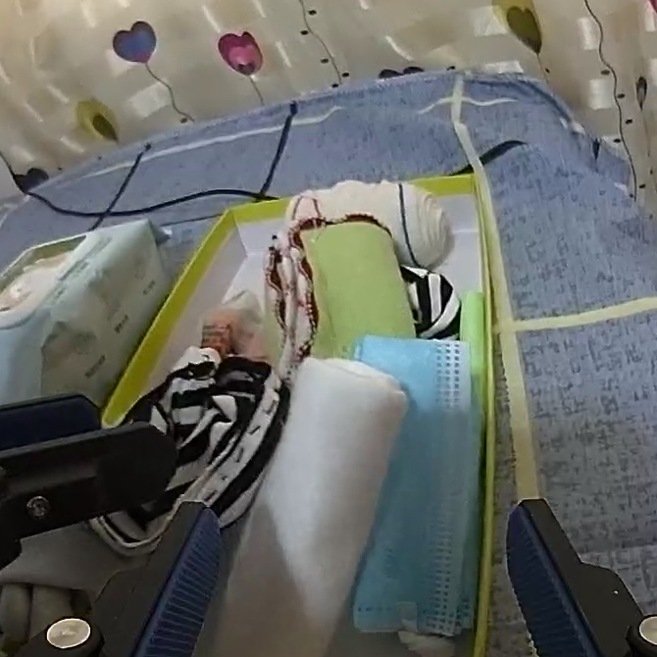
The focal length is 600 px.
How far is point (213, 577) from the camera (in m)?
0.108
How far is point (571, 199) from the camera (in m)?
0.322
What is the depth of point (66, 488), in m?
0.109
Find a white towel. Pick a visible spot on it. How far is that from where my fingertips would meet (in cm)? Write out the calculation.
Where the fingertips would meet: at (364, 523), depth: about 12.9 cm
White towel: at (309, 520), depth: about 14.3 cm
Ahead = object depth - fingertip depth = 14.3 - 12.9 = 1.4 cm
Right of the fingertips: about -1.3 cm
Down from the fingertips: about 0.3 cm
Distance = sqrt(ahead^2 + right^2 + down^2) = sqrt(1.4^2 + (-1.3)^2 + 0.3^2) = 1.9 cm
